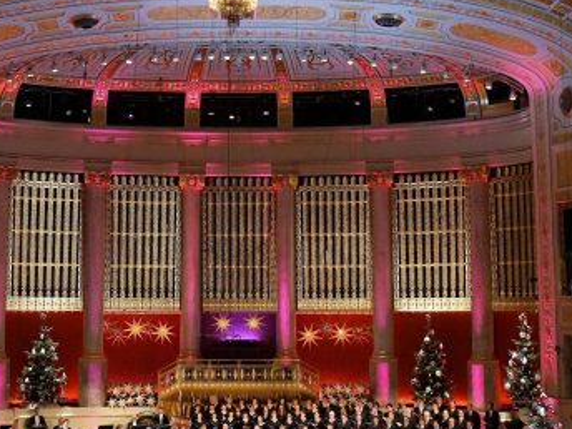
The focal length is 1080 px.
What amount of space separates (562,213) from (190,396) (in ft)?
36.2

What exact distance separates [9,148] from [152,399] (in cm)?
804

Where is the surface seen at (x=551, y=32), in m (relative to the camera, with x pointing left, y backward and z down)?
(-5.74, -23.42, -3.95)

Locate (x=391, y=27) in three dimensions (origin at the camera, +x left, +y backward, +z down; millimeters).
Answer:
(-2454, -24954, -4349)

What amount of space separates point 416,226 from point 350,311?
3.15 meters

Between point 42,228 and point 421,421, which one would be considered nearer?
point 421,421

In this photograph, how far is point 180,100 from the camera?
32.4 meters

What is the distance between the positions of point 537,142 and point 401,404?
8.21 m

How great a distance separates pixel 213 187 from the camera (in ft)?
106

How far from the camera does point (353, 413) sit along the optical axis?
25219 millimetres

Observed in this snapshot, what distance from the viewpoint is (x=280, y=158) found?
32202 mm

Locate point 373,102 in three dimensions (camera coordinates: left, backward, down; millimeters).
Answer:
(-2584, -31938, -3332)

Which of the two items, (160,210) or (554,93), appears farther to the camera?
(160,210)

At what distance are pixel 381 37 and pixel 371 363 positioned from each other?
10.0m

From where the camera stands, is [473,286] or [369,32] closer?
[369,32]

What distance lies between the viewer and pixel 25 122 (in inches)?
1189

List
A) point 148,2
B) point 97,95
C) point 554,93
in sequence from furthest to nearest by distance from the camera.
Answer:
point 97,95 > point 554,93 > point 148,2

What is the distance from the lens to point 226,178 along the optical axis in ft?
106

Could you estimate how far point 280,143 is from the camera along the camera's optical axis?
32.2 metres

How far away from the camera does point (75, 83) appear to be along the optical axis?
3121cm

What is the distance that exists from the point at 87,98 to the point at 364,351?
11.1 m

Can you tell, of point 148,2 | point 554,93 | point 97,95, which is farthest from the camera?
point 97,95

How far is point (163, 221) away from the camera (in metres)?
31.9
